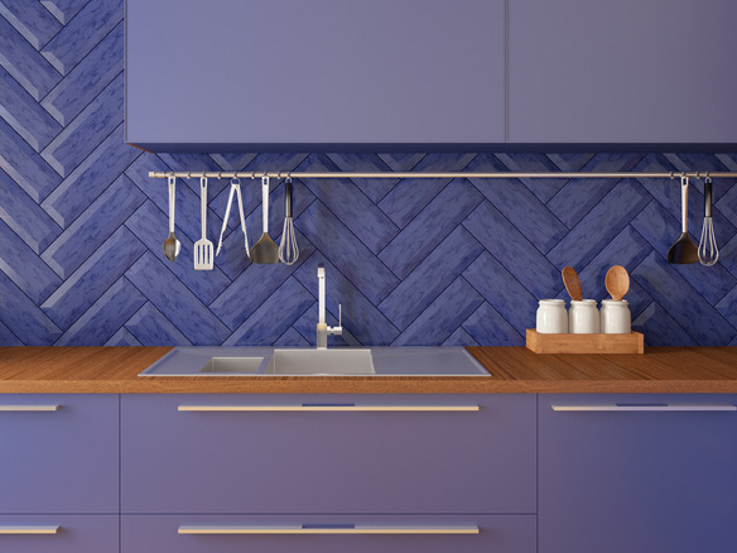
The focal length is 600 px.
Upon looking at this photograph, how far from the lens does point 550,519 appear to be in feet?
5.51

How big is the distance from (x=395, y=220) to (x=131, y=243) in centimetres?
101

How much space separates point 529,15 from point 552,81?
219 mm

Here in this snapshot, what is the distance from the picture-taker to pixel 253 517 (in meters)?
1.65

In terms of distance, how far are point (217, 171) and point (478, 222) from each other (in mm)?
1012

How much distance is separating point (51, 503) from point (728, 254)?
2464 millimetres

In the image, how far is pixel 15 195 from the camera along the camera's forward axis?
2195mm

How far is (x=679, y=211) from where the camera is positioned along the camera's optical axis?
2.31 metres

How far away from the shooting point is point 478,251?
2286mm

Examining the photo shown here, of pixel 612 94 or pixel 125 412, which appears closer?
pixel 125 412

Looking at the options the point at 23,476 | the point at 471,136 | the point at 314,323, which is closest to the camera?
the point at 23,476

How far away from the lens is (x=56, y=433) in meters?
1.62

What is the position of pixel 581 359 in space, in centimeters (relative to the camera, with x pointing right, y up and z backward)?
(70, -27, -199)

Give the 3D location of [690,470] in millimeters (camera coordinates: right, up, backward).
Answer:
(894, -538, -1699)

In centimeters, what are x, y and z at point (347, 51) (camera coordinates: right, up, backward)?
(-7, 71, -188)

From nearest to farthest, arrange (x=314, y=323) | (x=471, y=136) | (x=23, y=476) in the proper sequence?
(x=23, y=476) → (x=471, y=136) → (x=314, y=323)

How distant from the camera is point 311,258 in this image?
2264 mm

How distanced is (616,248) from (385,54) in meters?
1.14

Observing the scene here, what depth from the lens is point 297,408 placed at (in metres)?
1.64

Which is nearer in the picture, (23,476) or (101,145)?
(23,476)

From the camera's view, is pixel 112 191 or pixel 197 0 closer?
pixel 197 0

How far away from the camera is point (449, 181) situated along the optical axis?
228 centimetres

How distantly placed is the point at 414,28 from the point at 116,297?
1443 millimetres
